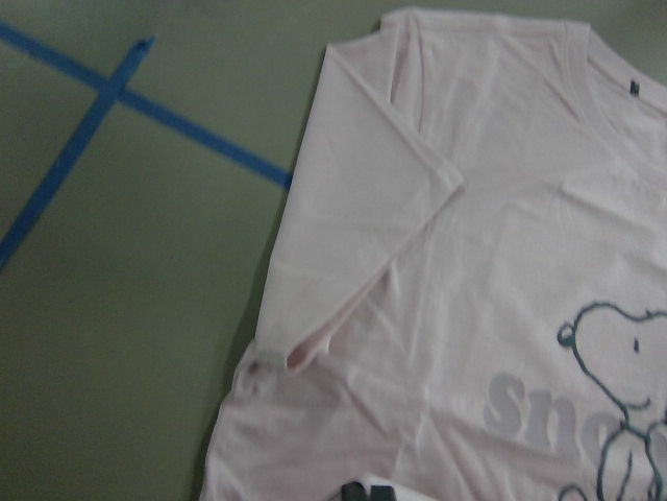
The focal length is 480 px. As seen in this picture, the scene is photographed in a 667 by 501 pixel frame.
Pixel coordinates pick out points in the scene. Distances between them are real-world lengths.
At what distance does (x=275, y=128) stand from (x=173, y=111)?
0.204 feet

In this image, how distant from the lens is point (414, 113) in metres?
0.33

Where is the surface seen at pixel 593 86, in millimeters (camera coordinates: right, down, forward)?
(201, -130, 375)

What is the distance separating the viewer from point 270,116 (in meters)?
0.31

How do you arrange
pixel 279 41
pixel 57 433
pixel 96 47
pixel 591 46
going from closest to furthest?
pixel 57 433, pixel 96 47, pixel 279 41, pixel 591 46

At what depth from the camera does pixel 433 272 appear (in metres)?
0.30

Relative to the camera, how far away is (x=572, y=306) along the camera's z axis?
1.057ft

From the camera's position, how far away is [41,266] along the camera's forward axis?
25.7 cm

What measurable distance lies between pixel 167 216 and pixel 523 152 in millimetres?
245

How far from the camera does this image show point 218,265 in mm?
278

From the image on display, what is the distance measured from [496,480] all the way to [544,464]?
0.109 feet

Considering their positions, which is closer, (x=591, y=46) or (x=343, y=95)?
(x=343, y=95)

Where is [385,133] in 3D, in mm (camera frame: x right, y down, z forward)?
(34, -80, 323)

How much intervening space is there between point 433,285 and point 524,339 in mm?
69

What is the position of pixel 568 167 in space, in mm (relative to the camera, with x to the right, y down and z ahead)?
(170, -62, 350)

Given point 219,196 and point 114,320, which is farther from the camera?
point 219,196

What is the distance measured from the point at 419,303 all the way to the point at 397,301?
1.4 cm

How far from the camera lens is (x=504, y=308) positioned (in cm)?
31.0

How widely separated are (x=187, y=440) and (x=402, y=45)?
0.29 meters

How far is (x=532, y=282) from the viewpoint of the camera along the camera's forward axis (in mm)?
320

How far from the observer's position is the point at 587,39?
1.263 feet

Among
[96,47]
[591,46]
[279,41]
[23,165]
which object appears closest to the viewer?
[23,165]

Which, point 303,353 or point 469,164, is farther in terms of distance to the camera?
point 469,164
